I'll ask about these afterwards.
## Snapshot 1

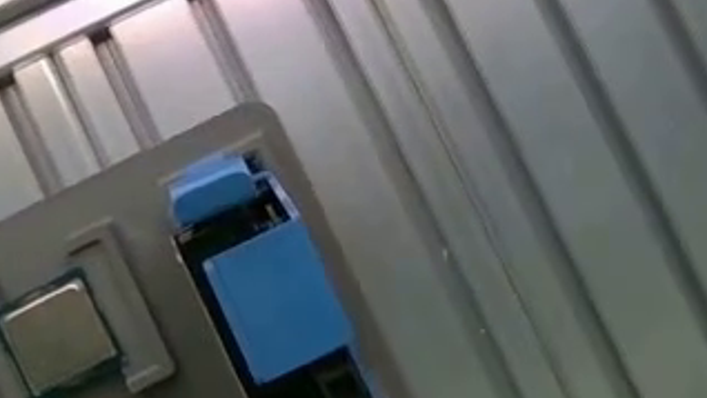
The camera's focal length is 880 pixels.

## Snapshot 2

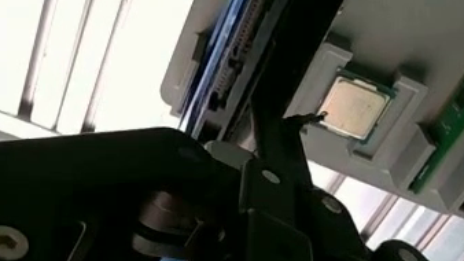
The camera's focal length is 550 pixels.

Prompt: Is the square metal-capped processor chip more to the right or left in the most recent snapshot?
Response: Right.

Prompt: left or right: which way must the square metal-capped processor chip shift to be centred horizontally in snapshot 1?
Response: Right.

